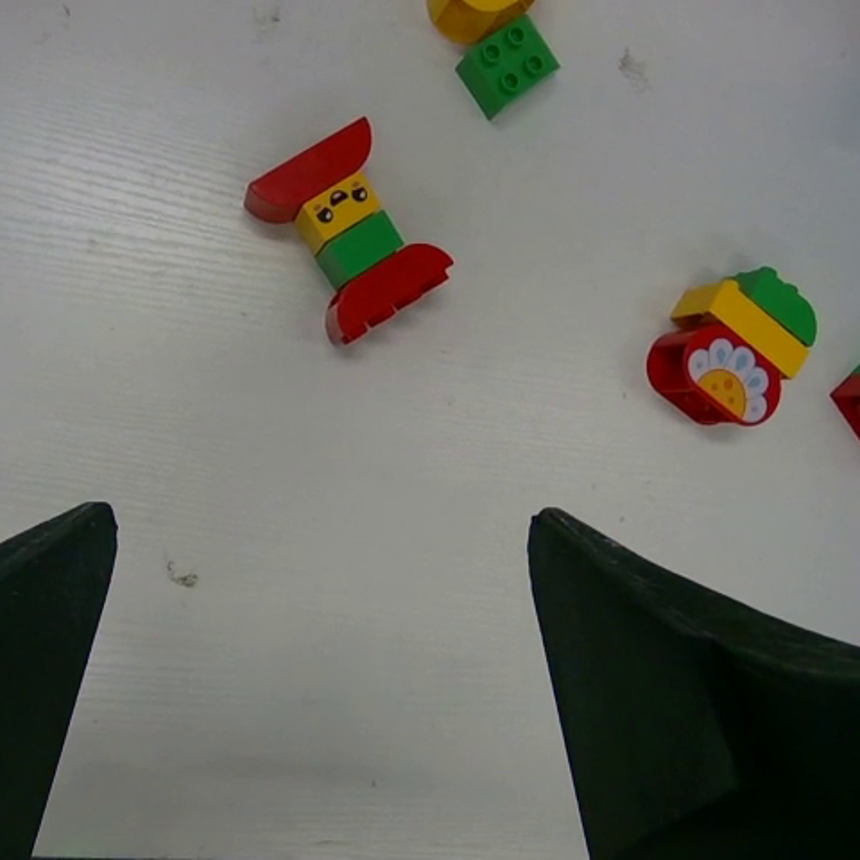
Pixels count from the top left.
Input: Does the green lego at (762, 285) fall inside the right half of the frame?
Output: Yes.
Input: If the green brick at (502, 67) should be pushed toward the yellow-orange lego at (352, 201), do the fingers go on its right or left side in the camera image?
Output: Right.
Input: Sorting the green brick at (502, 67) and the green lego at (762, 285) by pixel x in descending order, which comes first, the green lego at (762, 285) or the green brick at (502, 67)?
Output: The green lego.
